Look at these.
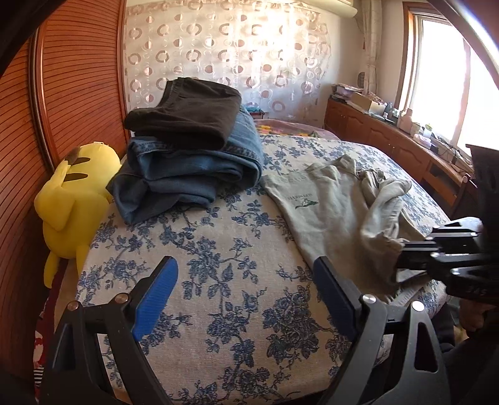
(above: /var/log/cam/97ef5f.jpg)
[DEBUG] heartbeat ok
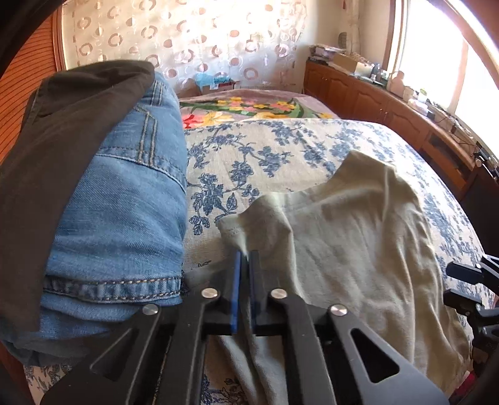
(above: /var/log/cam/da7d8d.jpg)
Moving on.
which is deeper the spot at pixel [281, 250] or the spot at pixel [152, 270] The spot at pixel [281, 250]
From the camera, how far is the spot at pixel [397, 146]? Approximately 269 mm
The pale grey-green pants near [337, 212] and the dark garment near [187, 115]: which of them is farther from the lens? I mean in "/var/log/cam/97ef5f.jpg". The pale grey-green pants
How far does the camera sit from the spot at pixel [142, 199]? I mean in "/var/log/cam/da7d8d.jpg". Approximately 84 mm
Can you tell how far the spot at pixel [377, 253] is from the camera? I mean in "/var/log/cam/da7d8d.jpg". Approximately 127 mm
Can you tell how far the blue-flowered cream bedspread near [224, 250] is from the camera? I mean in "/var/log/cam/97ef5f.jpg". Approximately 192 mm
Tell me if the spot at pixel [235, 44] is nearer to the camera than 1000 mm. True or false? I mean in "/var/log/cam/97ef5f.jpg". False
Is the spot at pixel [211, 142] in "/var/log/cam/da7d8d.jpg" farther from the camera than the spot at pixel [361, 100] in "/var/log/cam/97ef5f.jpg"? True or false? False
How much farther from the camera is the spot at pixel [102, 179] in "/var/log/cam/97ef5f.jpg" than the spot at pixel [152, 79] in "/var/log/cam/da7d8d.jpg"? 310 mm
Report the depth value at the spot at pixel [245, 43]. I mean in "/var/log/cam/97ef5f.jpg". Approximately 1423 mm
